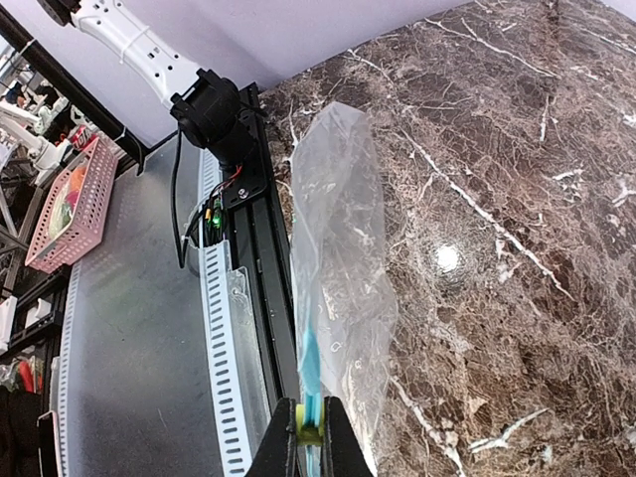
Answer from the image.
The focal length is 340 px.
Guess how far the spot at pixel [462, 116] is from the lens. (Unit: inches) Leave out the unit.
14.8

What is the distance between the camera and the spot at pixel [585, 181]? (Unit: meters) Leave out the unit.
0.269

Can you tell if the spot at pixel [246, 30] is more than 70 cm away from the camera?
no

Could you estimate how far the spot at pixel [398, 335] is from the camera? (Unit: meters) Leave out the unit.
0.291

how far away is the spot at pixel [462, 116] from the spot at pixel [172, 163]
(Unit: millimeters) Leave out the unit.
507

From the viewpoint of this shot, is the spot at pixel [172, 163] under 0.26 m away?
no

